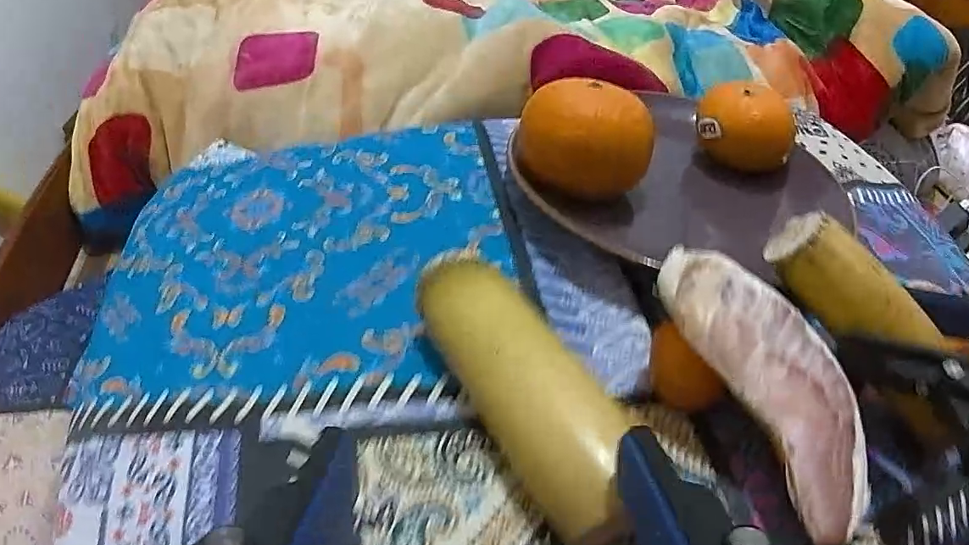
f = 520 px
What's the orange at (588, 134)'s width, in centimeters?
It measures about 6.4 cm.
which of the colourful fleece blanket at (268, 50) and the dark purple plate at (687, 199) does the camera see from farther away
The colourful fleece blanket lies farther out.
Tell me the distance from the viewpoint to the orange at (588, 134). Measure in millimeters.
Approximately 221 mm.
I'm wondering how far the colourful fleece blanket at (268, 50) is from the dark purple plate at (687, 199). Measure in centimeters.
Just about 45.7 cm.
